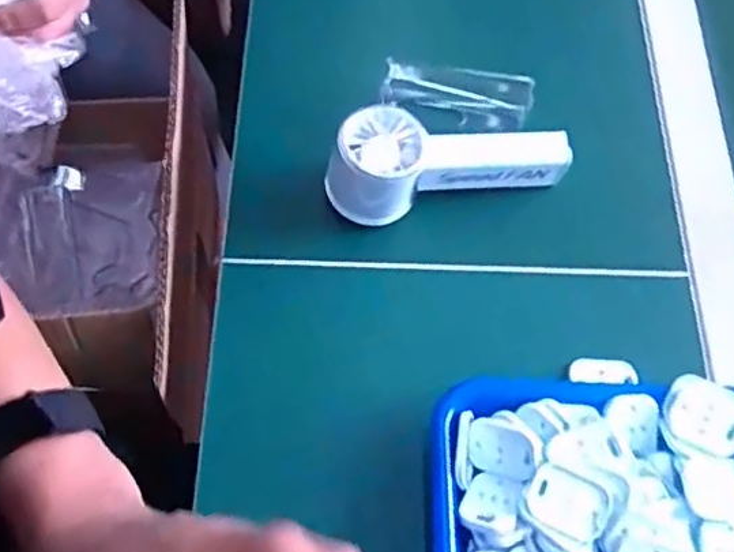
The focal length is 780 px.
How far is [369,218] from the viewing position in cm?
50.6

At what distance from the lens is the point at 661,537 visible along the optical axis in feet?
1.31

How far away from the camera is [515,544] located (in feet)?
1.33

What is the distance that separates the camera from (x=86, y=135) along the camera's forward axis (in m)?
0.76

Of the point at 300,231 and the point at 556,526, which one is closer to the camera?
the point at 556,526

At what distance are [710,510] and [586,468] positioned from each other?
0.07 meters

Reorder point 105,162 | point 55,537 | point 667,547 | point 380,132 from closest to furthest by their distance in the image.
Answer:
point 55,537 → point 667,547 → point 380,132 → point 105,162

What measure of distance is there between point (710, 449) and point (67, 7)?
516 mm

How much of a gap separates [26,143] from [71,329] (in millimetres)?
210

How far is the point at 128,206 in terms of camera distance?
2.614 ft

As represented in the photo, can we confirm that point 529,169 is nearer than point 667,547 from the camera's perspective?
No

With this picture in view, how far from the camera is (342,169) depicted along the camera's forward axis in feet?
1.68

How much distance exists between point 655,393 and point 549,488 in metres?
0.08

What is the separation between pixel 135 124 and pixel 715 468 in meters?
0.60

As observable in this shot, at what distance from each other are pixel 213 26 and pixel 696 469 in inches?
32.07

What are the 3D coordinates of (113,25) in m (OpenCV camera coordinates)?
(-0.294, -0.291, 0.880)

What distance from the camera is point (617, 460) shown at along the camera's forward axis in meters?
0.42

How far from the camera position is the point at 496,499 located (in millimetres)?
416

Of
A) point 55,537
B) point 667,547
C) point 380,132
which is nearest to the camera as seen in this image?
point 55,537

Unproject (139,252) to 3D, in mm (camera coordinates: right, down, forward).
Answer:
(-231, -24, 776)

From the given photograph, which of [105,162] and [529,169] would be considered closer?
[529,169]

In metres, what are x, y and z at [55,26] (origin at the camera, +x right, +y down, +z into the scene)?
(-0.232, -0.185, 0.561)

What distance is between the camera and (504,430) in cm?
42.9
